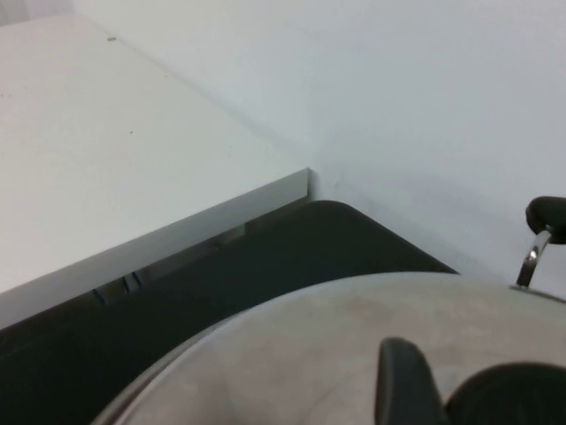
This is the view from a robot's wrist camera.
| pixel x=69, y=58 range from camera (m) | 0.77 |
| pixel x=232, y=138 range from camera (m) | 0.61 |
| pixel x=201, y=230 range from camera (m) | 0.53 |
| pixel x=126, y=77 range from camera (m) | 0.72 |
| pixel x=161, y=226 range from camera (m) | 0.50 |
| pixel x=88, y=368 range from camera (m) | 0.37 |
